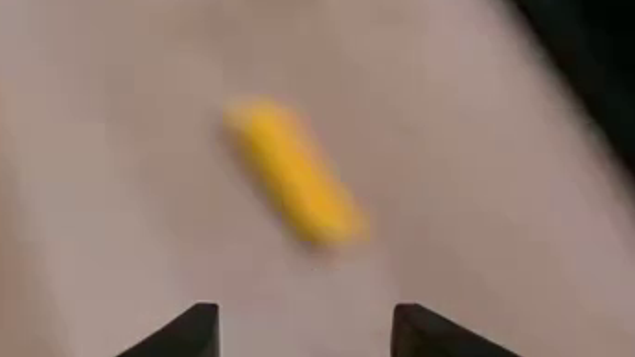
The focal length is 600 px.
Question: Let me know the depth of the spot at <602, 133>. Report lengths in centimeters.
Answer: The depth is 34.9 cm.

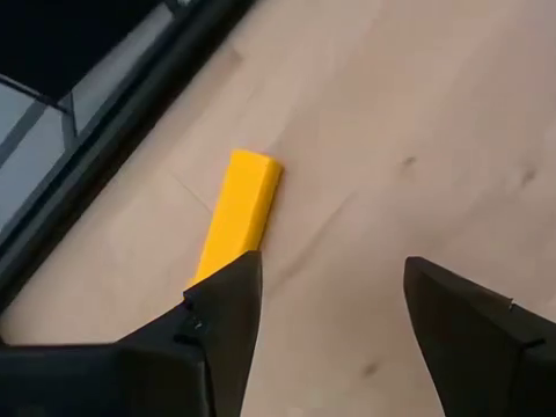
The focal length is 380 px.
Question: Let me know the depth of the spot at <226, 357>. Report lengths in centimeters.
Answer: The depth is 7.5 cm.

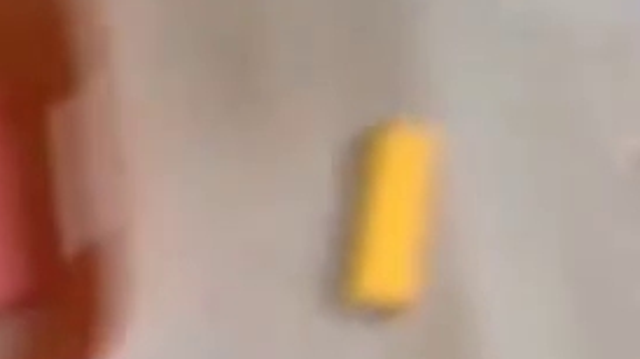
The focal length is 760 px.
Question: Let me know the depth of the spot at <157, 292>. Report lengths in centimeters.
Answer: The depth is 25.7 cm.

